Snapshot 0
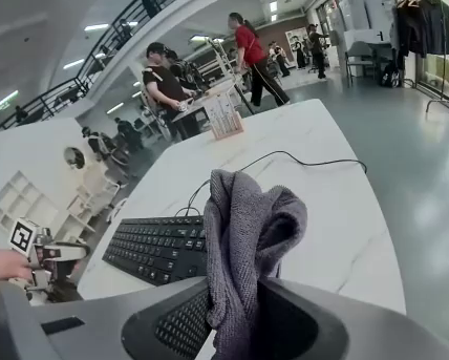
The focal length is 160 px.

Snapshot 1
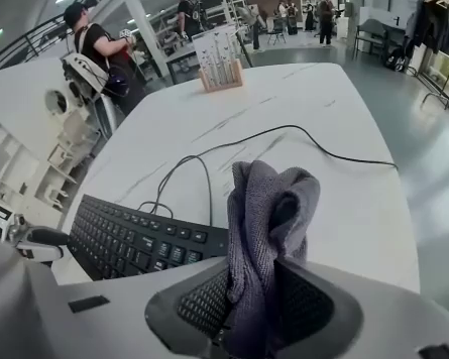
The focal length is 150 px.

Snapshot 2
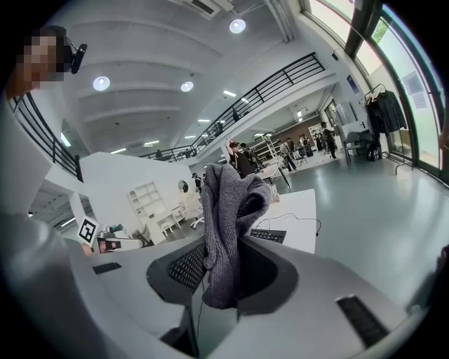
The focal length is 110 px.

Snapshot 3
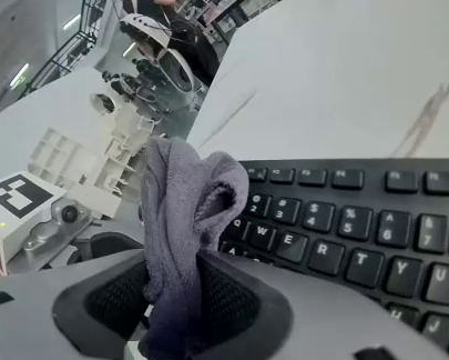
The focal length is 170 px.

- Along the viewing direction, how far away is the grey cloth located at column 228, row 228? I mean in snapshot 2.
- about 89 mm
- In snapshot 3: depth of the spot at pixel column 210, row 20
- about 985 mm
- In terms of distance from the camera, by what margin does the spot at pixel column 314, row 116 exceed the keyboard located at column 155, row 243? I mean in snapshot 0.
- about 121 mm
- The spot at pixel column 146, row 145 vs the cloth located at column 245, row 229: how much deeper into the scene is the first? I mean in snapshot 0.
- about 4270 mm
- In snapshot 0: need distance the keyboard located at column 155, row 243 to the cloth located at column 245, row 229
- about 235 mm
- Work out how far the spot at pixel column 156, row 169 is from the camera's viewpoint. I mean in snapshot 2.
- about 3592 mm
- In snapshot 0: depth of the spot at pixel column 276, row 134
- about 394 mm
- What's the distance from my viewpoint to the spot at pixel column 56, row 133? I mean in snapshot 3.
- about 1973 mm
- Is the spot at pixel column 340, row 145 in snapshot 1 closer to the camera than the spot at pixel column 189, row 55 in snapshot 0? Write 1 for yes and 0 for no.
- 1
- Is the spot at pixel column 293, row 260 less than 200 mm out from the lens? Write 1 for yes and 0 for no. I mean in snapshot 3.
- 1
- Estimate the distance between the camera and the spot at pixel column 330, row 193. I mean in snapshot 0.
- about 198 mm
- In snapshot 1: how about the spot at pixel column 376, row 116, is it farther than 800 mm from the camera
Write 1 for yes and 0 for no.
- 1
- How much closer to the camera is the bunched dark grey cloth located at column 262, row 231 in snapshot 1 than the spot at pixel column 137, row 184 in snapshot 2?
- 2807 mm
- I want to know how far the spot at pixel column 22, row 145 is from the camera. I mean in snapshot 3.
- about 1506 mm
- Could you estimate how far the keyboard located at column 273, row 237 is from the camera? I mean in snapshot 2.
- about 435 mm
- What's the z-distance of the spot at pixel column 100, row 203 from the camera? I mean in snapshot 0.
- about 2175 mm
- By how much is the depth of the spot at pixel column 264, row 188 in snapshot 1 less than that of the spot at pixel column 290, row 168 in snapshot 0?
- 182 mm
